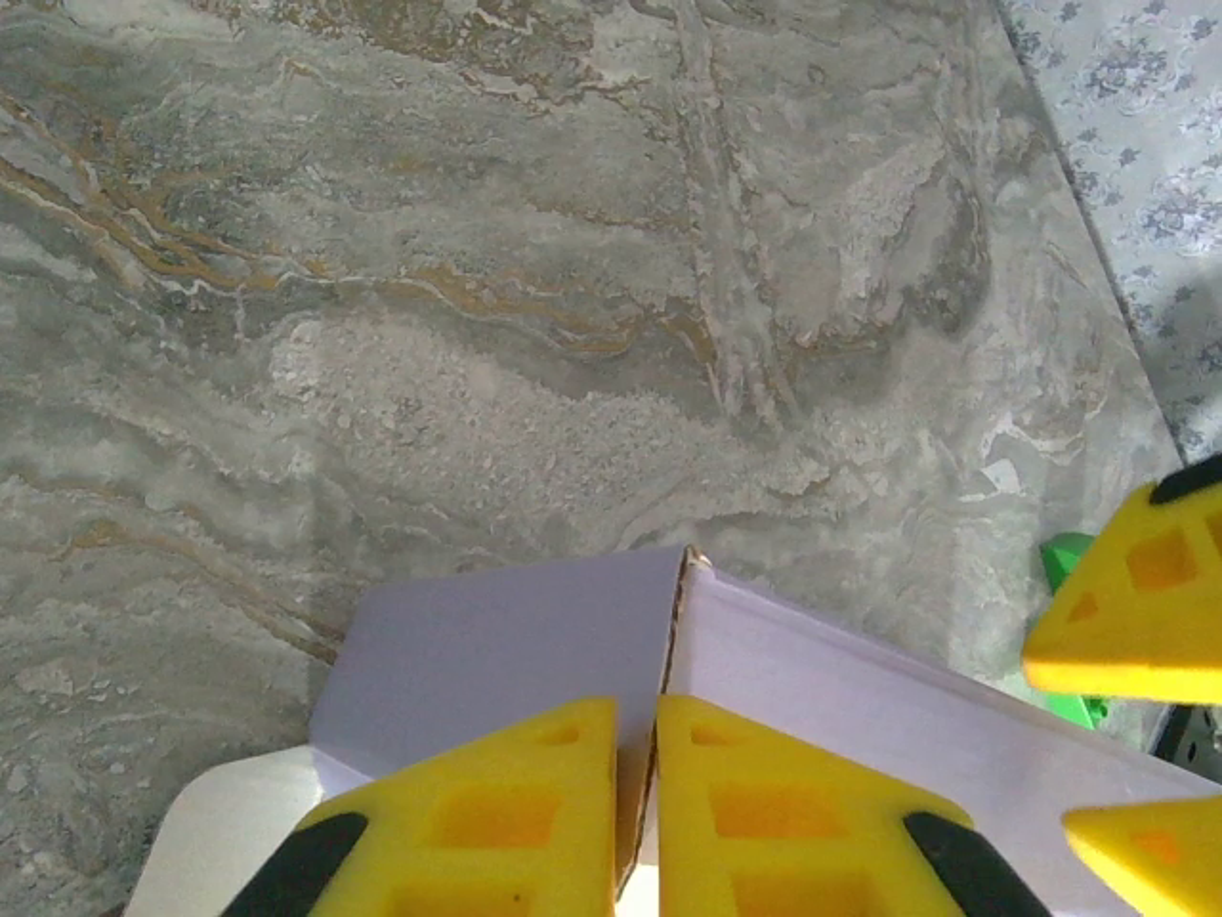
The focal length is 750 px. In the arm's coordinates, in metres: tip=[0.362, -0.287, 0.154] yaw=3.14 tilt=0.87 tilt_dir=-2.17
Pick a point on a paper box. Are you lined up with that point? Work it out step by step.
Paper box: pixel (499, 642)
Spot straight below the gripper: (490, 714)
Error right in the image: about 0.000 m
Error up in the image: about 0.012 m
Image right, in the arm's axes = (cos(yaw), sin(yaw)) = (cos(3.14), sin(3.14)) = (-1.000, 0.002)
Image up, in the arm's axes = (-sin(yaw), cos(yaw)) = (-0.002, -1.000)
Move = error right * image right + error up * image up = 0.000 * (-1.000, 0.002) + 0.012 * (-0.002, -1.000) = (0.000, -0.012) m
Target = tip + move = (0.362, -0.287) + (0.000, -0.012) = (0.362, -0.299) m
Distance to move = sqrt(0.000^2 + (-0.012)^2) = 0.012 m
Lined up (within 0.02 m)? 0.012 < 0.02, so yes
